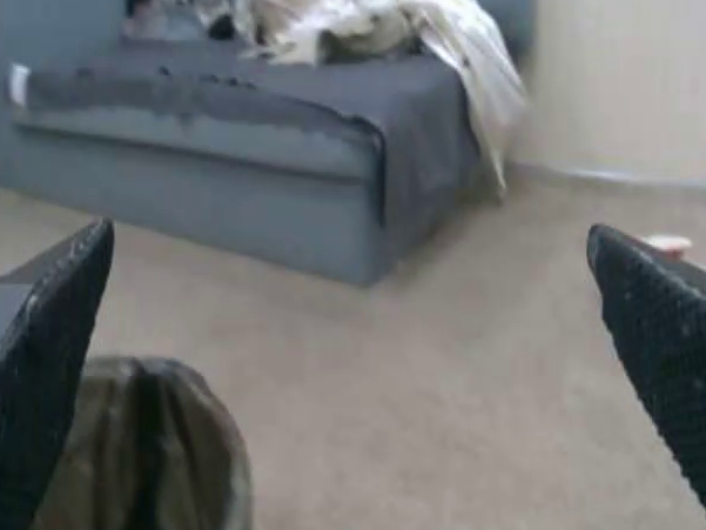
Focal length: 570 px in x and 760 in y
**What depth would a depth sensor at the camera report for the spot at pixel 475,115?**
1.28 m

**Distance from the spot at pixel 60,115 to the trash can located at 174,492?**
1.26 m

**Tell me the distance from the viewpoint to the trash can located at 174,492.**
0.41 m

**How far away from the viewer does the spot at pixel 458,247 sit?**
1.25 m

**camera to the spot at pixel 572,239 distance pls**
1.26 m

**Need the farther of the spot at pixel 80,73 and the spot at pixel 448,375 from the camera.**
The spot at pixel 80,73

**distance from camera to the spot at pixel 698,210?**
1.36 m

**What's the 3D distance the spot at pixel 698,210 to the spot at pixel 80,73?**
1.46 m

